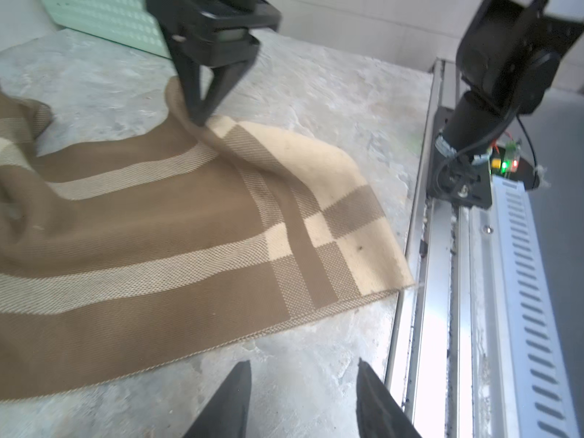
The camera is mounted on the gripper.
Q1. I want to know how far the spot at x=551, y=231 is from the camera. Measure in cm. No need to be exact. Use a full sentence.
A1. The estimated depth of the spot at x=551, y=231 from the camera is 25 cm.

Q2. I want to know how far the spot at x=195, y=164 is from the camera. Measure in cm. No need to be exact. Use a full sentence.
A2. The estimated depth of the spot at x=195, y=164 from the camera is 28 cm.

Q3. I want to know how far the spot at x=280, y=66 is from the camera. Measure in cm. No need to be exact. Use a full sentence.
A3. The estimated depth of the spot at x=280, y=66 from the camera is 44 cm.

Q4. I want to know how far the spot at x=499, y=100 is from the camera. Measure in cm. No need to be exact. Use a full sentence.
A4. The estimated depth of the spot at x=499, y=100 from the camera is 22 cm.

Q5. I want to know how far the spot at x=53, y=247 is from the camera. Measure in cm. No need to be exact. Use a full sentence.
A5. The estimated depth of the spot at x=53, y=247 from the camera is 20 cm.

